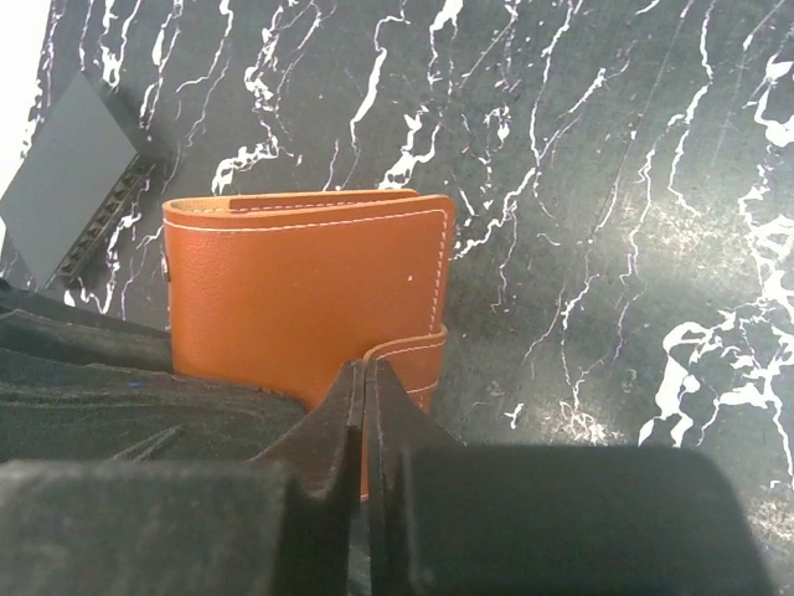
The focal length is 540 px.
- the network switch located at 70,173 separation from fingertips: 40 centimetres
